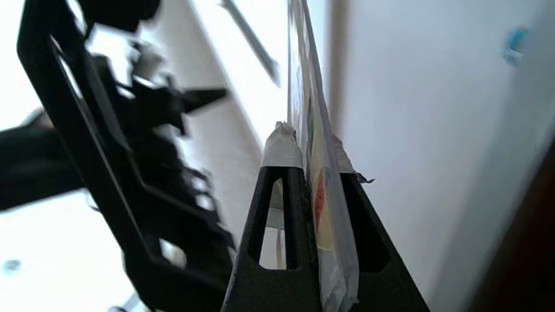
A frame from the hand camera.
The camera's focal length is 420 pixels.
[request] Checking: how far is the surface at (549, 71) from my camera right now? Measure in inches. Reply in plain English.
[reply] From the lens, the surface at (549, 71) is about 18.1 inches away.
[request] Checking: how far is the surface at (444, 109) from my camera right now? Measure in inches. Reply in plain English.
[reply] From the lens, the surface at (444, 109) is about 26.0 inches away.
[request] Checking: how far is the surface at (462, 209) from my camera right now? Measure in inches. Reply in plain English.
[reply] From the lens, the surface at (462, 209) is about 27.0 inches away.
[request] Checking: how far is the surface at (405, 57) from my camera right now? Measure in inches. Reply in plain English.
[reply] From the lens, the surface at (405, 57) is about 28.7 inches away.
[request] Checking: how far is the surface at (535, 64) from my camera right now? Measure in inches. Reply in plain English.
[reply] From the lens, the surface at (535, 64) is about 18.7 inches away.
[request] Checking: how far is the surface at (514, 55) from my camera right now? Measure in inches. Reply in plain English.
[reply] From the lens, the surface at (514, 55) is about 19.7 inches away.
